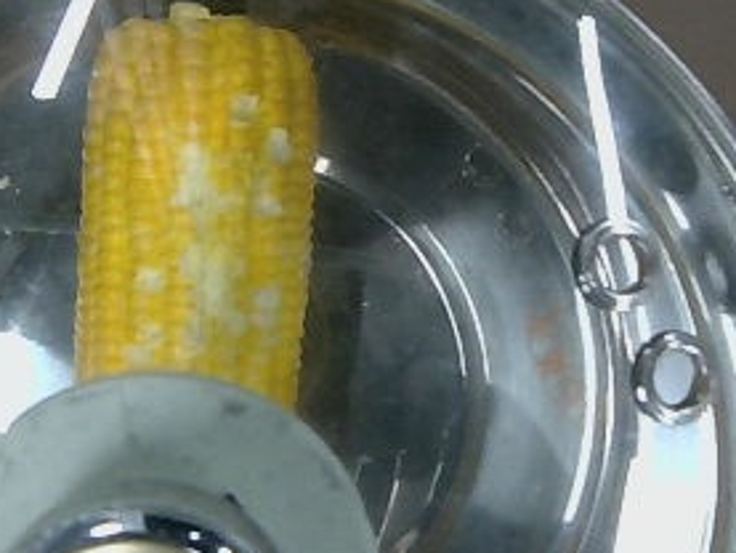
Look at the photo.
> What's the distance to point (264, 458) from the camera position (cm)?
18.6
> What's the distance to point (383, 471) from the camera position (cm)?
32.9
> What's the distance to point (35, 323) from the camera position (cm)?
31.3
> What's the distance to point (625, 251) from the camera position (cm)?
25.8
> What's the distance to point (306, 232) from the camera position (cm)?
27.0
